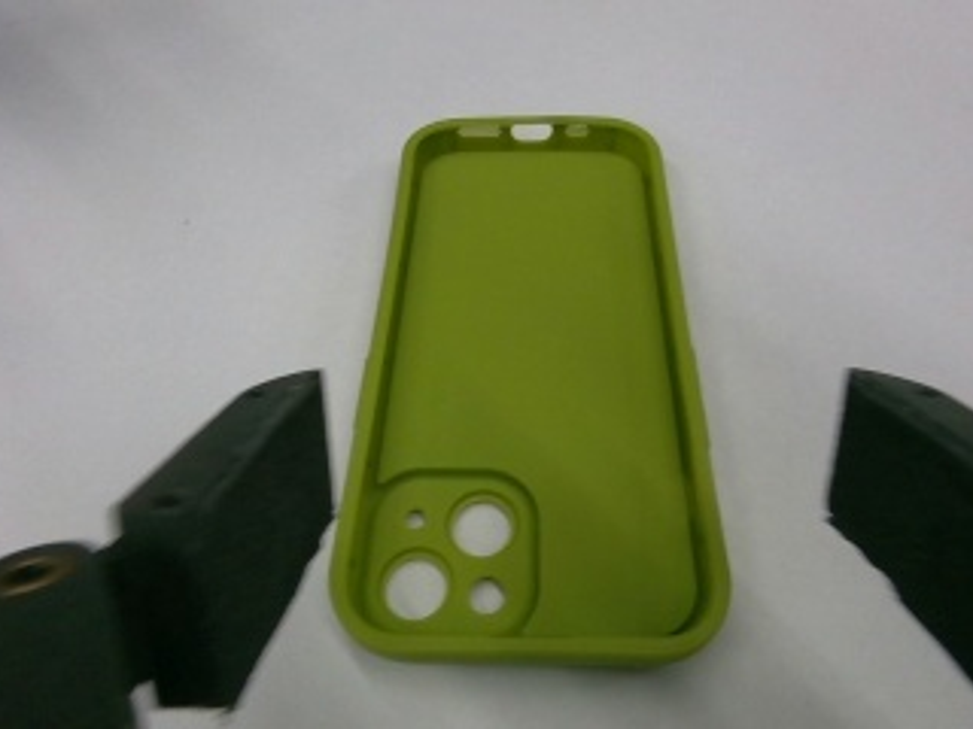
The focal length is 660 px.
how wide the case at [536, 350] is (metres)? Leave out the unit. 0.077
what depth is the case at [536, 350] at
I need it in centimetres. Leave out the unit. 16.7
